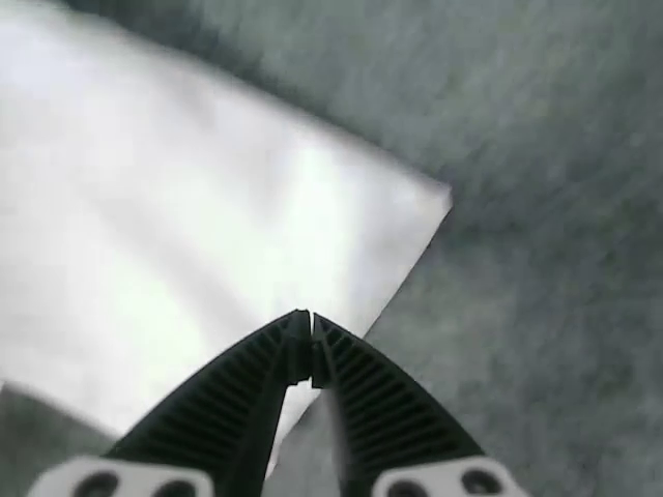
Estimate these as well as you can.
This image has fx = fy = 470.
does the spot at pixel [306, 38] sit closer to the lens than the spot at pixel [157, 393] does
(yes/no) Yes.
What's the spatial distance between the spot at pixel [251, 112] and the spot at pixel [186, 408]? 4.1 in.
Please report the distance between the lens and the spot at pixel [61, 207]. 6.7 in.
